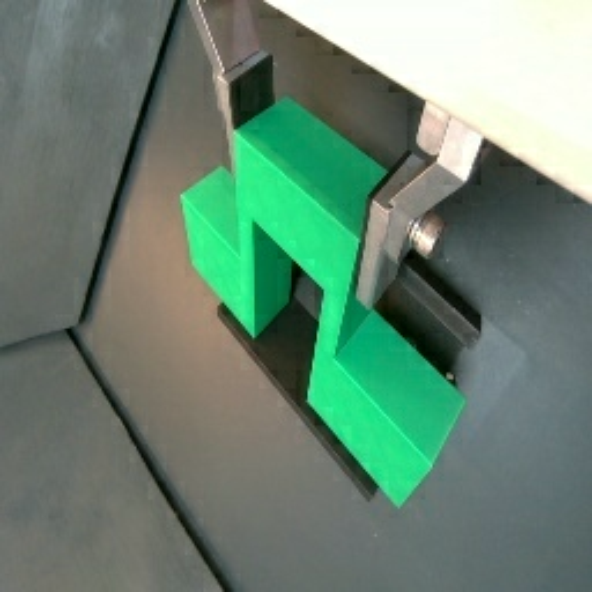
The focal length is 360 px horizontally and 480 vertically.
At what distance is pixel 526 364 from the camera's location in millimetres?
179

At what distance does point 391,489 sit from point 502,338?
3.20 inches

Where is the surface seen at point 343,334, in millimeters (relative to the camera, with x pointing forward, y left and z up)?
(155, -23, -12)

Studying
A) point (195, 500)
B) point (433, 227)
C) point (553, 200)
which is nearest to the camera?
point (433, 227)

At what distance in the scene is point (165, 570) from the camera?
0.278m

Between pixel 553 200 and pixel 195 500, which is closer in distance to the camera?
pixel 553 200

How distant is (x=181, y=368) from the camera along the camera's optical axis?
293 millimetres

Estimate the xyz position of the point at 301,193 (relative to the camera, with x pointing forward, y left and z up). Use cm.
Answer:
(13.0, -0.4, 2.8)

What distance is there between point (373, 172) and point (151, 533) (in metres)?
0.275

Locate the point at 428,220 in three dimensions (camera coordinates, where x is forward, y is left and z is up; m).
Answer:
(0.106, -0.041, 0.016)

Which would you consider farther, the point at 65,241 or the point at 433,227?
the point at 65,241

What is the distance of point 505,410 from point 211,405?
0.197 m

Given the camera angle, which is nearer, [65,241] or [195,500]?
[195,500]

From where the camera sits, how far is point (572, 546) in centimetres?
17.4

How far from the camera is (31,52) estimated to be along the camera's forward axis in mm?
263

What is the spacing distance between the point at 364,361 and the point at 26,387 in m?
0.329

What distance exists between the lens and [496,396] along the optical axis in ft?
0.610

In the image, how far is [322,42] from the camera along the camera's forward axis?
8.71 inches

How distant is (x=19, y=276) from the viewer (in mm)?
318

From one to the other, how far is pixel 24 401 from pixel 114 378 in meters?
0.082

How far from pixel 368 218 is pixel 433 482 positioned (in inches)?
5.75

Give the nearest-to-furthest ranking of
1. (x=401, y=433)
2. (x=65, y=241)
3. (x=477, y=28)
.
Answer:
(x=477, y=28) < (x=401, y=433) < (x=65, y=241)

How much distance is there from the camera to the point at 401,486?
0.530 ft
